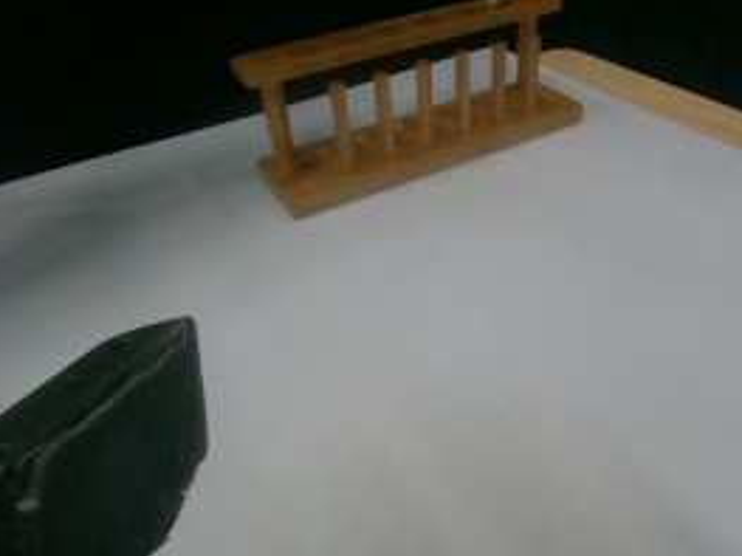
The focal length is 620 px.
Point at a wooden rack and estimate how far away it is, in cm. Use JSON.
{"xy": [325, 173], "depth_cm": 40.9}
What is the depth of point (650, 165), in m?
0.426
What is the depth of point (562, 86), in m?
0.537
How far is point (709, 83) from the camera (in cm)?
146.9
